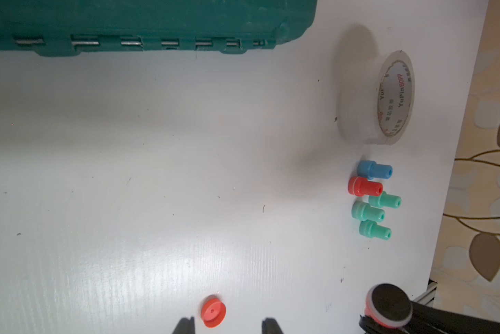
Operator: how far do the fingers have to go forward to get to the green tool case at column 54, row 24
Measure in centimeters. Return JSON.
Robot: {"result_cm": 7.3}
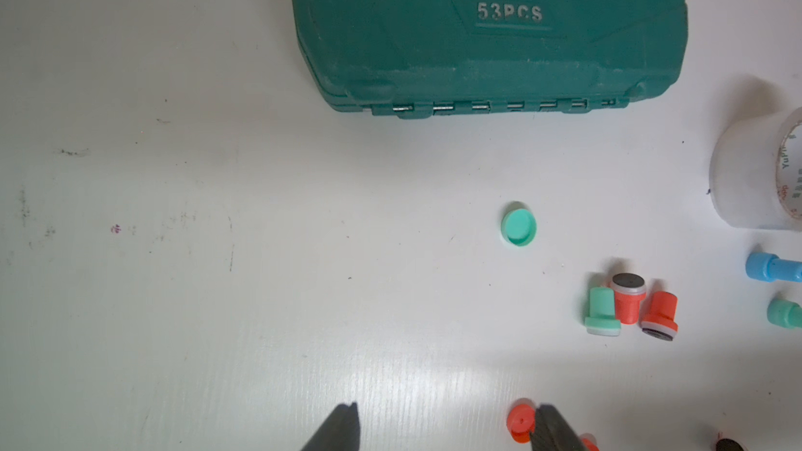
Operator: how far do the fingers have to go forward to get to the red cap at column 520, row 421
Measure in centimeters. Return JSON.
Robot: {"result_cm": 10.9}
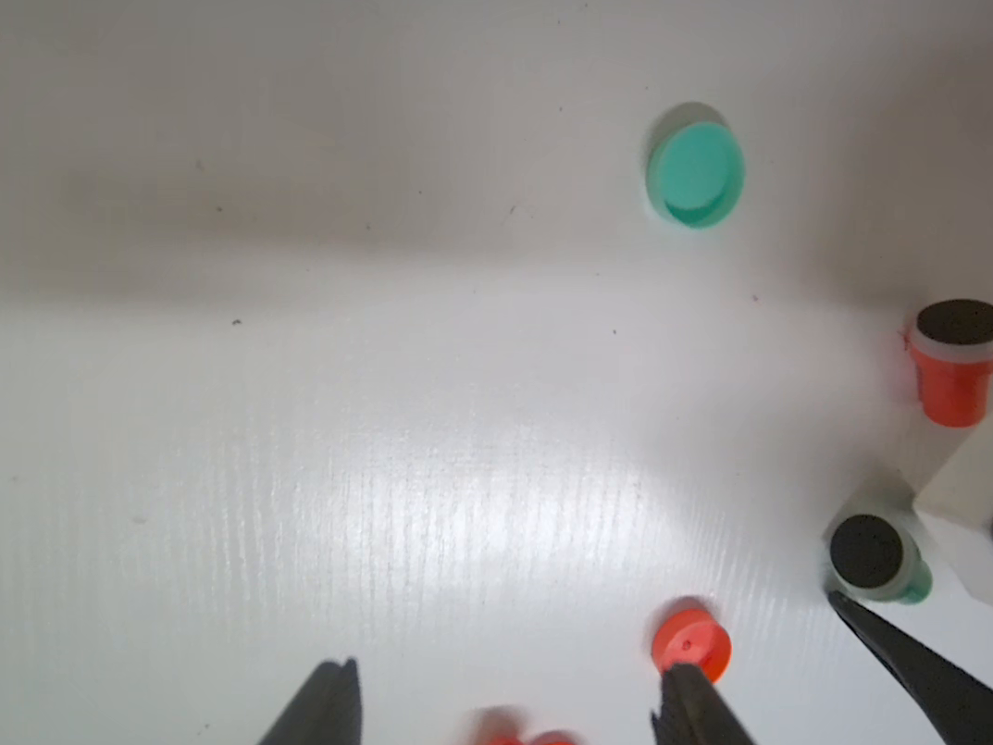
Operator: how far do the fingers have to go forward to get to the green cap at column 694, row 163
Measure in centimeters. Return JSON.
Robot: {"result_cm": 11.2}
